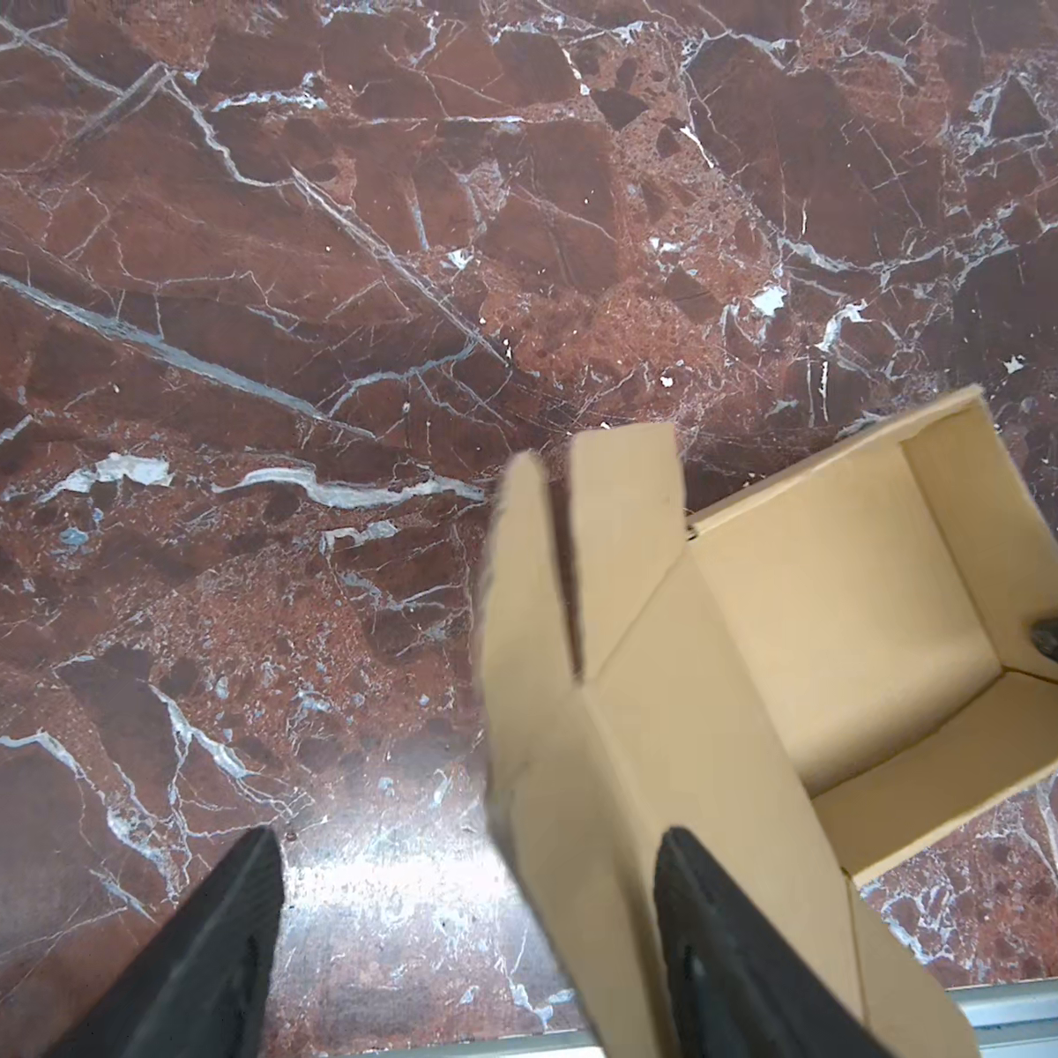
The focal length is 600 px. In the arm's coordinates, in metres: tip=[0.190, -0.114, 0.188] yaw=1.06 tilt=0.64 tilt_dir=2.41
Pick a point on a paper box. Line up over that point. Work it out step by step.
Paper box: pixel (834, 614)
Where the gripper would land: (398, 709)
Offset right in the picture ~ 0.222 m
Offset up in the picture ~ 0.040 m
Picture right, in the arm's axes = (cos(yaw), sin(yaw)) = (cos(1.06), sin(1.06)) = (0.489, 0.872)
Picture up, in the arm's axes = (-sin(yaw), cos(yaw)) = (-0.872, 0.489)
Move = offset right * picture right + offset up * picture up = 0.222 * (0.489, 0.872) + 0.040 * (-0.872, 0.489) = (0.074, 0.213) m
Target = tip + move = (0.190, -0.114) + (0.074, 0.213) = (0.264, 0.099) m
Length of the move = sqrt(0.074**2 + 0.213**2) = 0.225 m
Lined up to begin with (within 0.02 m)? 0.225 >= 0.02, so no
